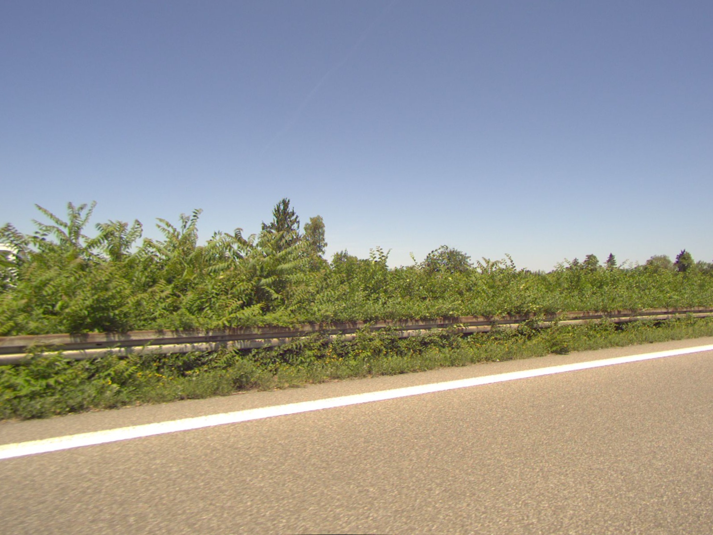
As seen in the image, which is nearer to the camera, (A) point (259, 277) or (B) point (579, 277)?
(A) point (259, 277)

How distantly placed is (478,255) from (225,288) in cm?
758

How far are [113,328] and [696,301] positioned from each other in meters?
14.9

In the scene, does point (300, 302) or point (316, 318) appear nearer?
point (316, 318)

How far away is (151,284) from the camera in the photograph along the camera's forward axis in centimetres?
611

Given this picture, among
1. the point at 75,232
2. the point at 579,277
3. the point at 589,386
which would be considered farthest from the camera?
the point at 579,277

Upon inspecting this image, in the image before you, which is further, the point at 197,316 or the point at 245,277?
the point at 245,277

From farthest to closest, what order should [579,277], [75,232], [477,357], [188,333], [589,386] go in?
1. [579,277]
2. [477,357]
3. [75,232]
4. [589,386]
5. [188,333]

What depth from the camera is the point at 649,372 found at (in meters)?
6.86

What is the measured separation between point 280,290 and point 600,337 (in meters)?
6.92

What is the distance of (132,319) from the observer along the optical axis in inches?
202

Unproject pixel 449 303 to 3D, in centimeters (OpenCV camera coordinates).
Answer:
(164, 62, 780)

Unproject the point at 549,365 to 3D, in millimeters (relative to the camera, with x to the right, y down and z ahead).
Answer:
(3074, 1506, 7103)

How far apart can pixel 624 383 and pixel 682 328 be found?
7275 mm

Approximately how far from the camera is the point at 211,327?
559 centimetres

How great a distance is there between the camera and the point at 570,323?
365 inches

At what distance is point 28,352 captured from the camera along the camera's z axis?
453 centimetres

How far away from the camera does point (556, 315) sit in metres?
8.79

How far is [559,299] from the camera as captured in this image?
9.52 m

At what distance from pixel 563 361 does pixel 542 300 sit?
1.97 m

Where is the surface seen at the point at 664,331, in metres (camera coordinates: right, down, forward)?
(7.59, 1.51, 11.06)

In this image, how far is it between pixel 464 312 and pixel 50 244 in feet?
22.5

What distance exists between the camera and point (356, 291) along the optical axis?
7185 mm
